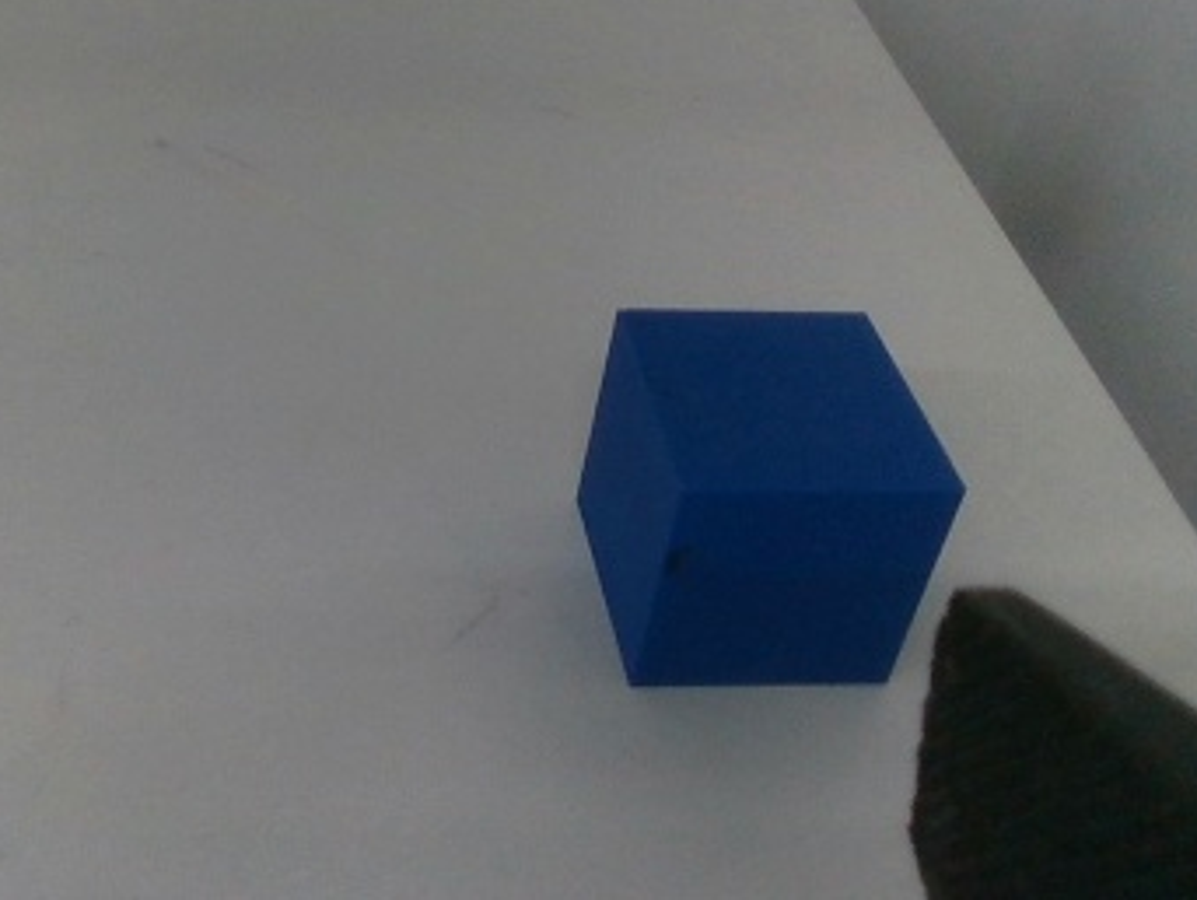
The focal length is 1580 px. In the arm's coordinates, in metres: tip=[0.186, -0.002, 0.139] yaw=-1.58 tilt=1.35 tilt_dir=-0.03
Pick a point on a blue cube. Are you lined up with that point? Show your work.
Blue cube: at (761, 499)
Spot straight below the gripper: below the picture
Gap right in the picture ≈ 0.068 m
Gap up in the picture ≈ 0.125 m
Picture right, in the arm's axes = (cos(yaw), sin(yaw)) = (cos(-1.58), sin(-1.58)) = (-0.009, -1.000)
Picture up, in the arm's axes = (-sin(yaw), cos(yaw)) = (1.000, -0.009)
Move = gap right × picture right + gap up × picture up = 0.068 × (-0.009, -1.000) + 0.125 × (1.000, -0.009) = (0.124, -0.069) m
New position = tip + move = (0.186, -0.002) + (0.124, -0.069) = (0.310, -0.071) m
Length of the move = √(0.124² + (-0.069)²) = 0.142 m
Lined up (within 0.02 m)? 0.142 ≥ 0.02, so no
